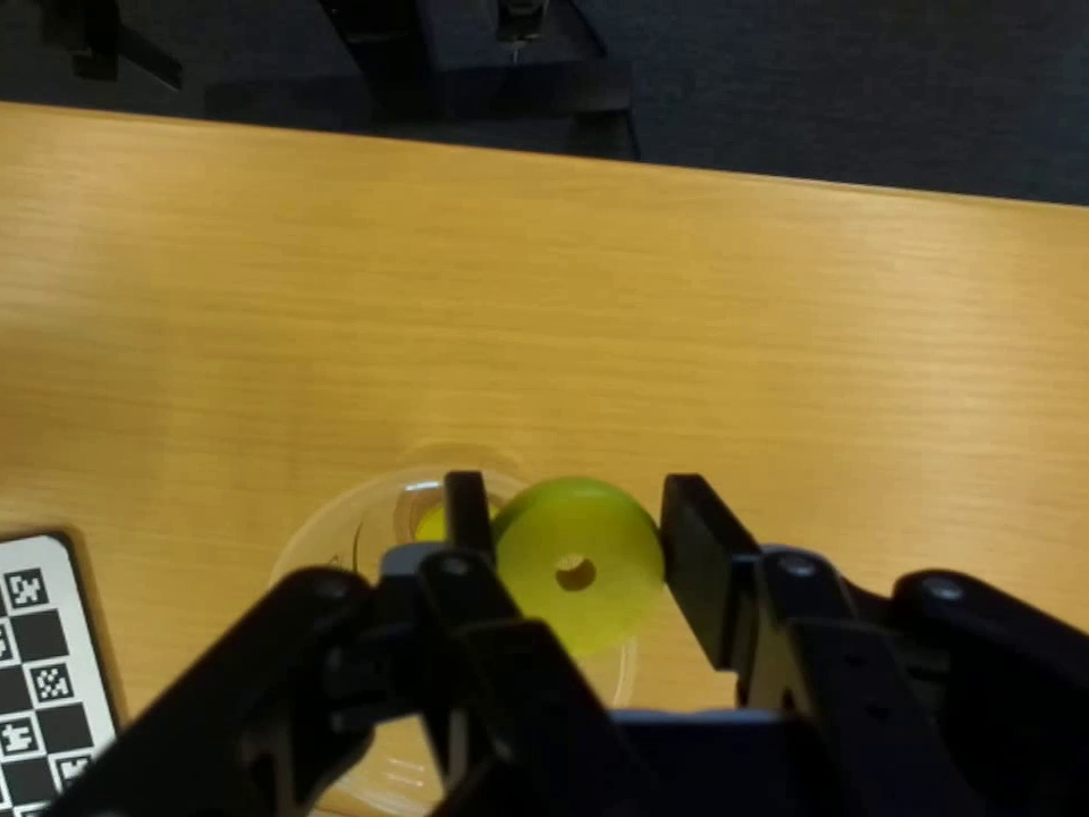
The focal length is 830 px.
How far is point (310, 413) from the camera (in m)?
0.310
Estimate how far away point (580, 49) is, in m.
1.205
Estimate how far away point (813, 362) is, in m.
0.293
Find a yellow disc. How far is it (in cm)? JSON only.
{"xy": [582, 559], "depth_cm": 16.8}
